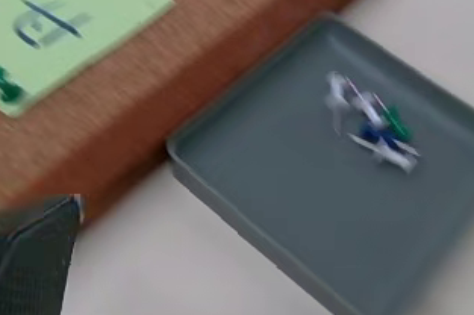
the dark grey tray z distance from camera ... 20cm
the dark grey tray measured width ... 9cm
